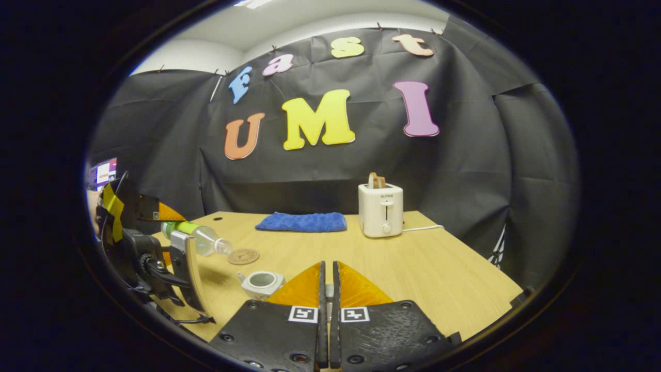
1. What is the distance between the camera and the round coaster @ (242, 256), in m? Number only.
0.368
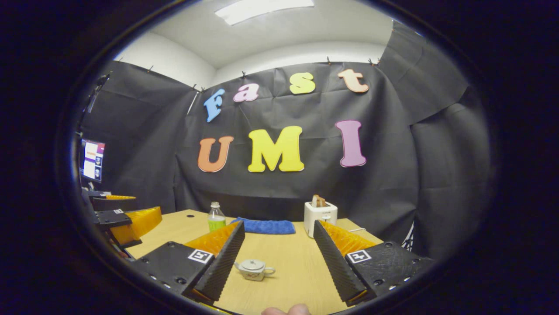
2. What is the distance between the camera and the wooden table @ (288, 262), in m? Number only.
0.337
